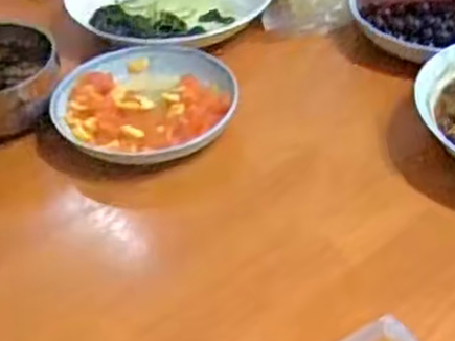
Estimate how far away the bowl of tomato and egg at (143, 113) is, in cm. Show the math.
Edge pixels: (49, 106), (237, 106)
Actual size: about 16.3 cm
Size in the image = 237 - 49 = 188 px
Focal length: about 740 px
Depth = focal length * actual size / size in the image = 740 * 16.3 / 188 = 64.2 cm
